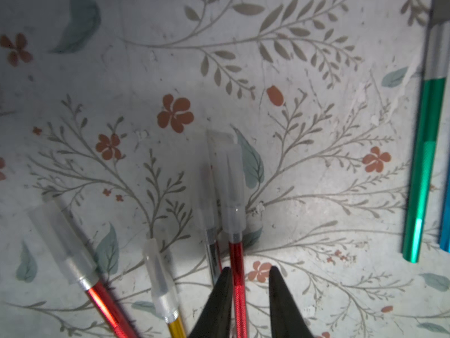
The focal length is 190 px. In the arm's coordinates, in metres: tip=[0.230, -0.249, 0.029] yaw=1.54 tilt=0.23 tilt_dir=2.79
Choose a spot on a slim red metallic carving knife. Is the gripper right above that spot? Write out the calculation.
Slim red metallic carving knife: at (238, 292)
Spot straight below the gripper: (246, 259)
Offset right in the image ~ -0.004 m
Offset up in the image ~ -0.018 m
Image right, in the arm's axes = (cos(yaw), sin(yaw)) = (cos(1.54), sin(1.54)) = (0.031, 1.000)
Image up, in the arm's axes = (-sin(yaw), cos(yaw)) = (-1.000, 0.031)
Move = offset right * image right + offset up * image up = -0.004 * (0.031, 1.000) + (-0.018) * (-1.000, 0.031) = (0.018, -0.005) m
New position = tip + move = (0.230, -0.249) + (0.018, -0.005) = (0.248, -0.254) m
Length of the move = sqrt(0.018**2 + (-0.005)**2) = 0.019 m
Lined up (within 0.02 m)? 0.019 < 0.02, so yes
